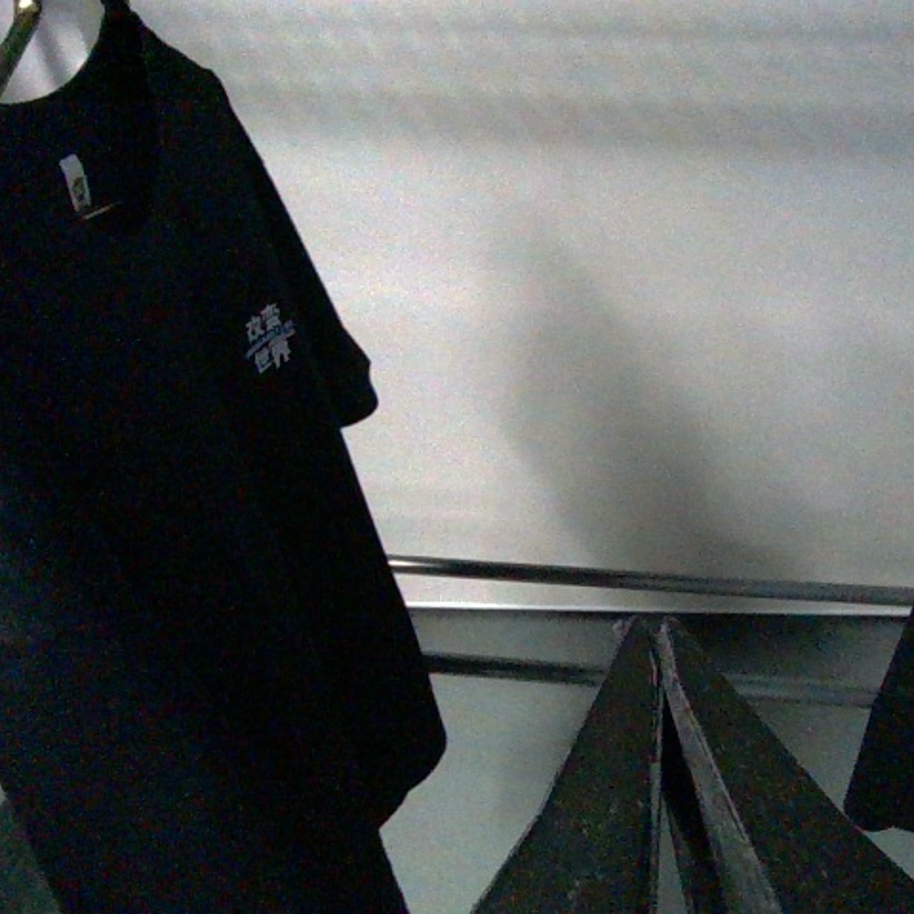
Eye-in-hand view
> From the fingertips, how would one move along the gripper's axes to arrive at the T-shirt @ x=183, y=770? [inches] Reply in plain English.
6.5 in left, 7.4 in down and 4.9 in forward to reach the T-shirt @ x=183, y=770.
